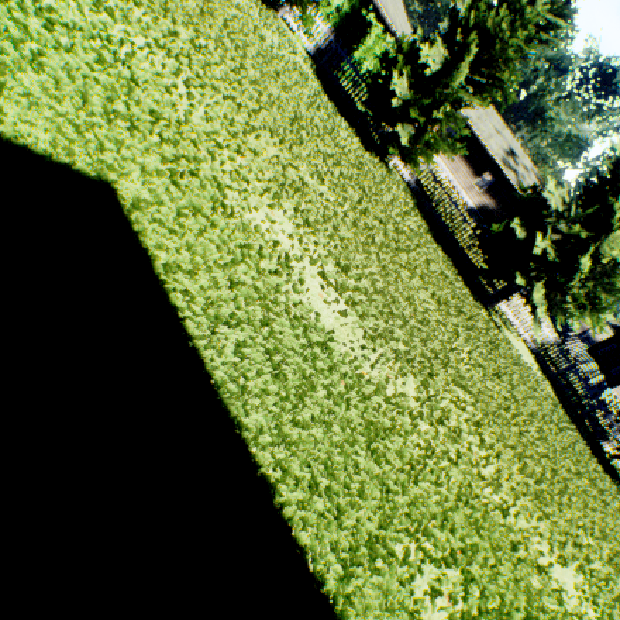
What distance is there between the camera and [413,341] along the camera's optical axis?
828 cm

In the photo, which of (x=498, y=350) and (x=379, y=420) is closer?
(x=379, y=420)

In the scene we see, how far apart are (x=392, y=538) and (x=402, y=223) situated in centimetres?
1114

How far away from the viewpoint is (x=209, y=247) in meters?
4.94

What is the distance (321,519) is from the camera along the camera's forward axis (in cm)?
365

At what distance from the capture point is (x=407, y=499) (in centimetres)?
494

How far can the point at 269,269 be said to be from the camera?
572 cm

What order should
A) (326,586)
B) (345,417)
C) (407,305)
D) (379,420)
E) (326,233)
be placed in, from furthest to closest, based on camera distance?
(407,305), (326,233), (379,420), (345,417), (326,586)

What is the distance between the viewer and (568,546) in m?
8.16

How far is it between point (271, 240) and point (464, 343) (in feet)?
23.4

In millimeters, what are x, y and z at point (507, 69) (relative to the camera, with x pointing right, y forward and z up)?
(6490, 15312, 7760)

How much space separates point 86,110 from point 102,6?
2.73 metres

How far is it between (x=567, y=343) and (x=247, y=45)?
39674 mm

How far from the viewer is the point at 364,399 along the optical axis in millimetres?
5513

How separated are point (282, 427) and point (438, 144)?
51.4 feet

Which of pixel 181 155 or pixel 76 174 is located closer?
pixel 76 174

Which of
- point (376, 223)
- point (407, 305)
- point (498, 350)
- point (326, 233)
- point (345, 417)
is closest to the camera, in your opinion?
point (345, 417)

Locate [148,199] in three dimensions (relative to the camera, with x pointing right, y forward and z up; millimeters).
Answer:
(-1583, 4634, 1068)

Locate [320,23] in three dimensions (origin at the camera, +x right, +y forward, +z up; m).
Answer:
(0.46, 19.02, 11.23)

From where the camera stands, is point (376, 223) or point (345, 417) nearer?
point (345, 417)

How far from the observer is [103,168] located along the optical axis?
4408 mm

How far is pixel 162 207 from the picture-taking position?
473 cm

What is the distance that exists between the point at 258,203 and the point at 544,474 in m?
8.43
